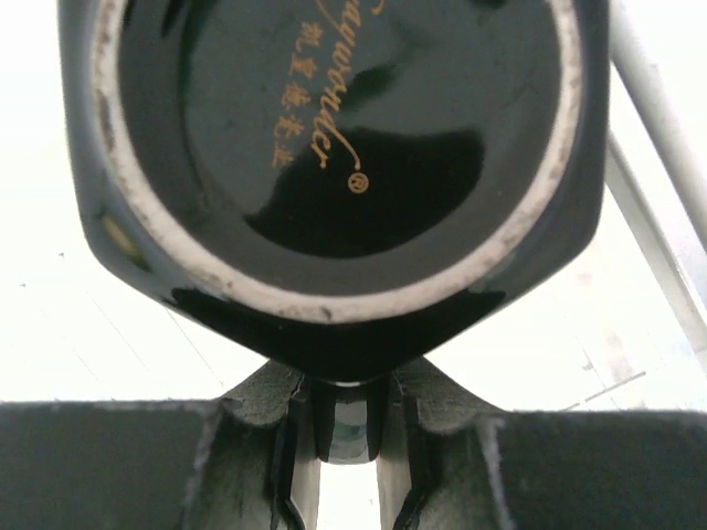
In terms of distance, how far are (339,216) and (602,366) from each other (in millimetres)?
199

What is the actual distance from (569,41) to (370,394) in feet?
0.236

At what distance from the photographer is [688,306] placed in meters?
0.201

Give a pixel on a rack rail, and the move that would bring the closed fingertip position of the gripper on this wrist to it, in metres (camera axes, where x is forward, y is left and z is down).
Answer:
[652,120], offset (0.035, -0.130, -0.079)

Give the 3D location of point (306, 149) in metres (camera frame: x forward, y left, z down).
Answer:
(0.069, 0.008, -0.018)

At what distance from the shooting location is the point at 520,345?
0.216m

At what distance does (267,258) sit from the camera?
0.228ft

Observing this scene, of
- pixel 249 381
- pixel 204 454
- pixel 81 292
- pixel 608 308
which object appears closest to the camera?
pixel 204 454

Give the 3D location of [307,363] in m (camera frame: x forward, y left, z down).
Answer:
(0.071, 0.008, 0.016)

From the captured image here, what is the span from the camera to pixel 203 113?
6.7cm

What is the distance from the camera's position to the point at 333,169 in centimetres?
6.9

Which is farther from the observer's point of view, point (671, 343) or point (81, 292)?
point (81, 292)

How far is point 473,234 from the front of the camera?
69 millimetres

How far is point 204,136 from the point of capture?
0.068 meters

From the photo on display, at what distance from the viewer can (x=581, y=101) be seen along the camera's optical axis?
6.6 cm

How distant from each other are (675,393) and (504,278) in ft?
0.674

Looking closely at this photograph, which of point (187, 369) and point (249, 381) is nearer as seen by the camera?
point (249, 381)
